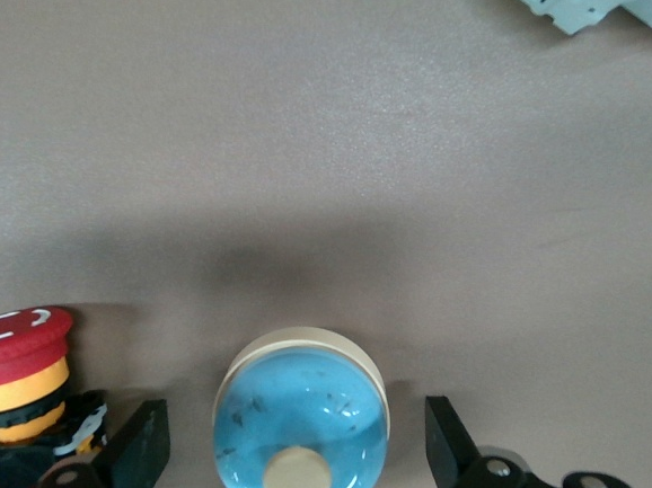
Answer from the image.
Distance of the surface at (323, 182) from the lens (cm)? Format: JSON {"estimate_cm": 15}
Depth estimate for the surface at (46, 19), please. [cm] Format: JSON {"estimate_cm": 15}
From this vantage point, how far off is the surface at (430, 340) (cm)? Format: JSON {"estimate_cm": 16}
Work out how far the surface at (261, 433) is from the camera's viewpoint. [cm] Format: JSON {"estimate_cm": 13}
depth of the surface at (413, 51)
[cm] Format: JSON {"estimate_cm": 15}
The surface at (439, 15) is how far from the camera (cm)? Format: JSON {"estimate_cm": 14}
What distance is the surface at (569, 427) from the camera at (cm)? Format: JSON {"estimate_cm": 16}
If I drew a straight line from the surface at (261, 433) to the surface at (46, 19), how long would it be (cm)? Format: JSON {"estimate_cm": 15}
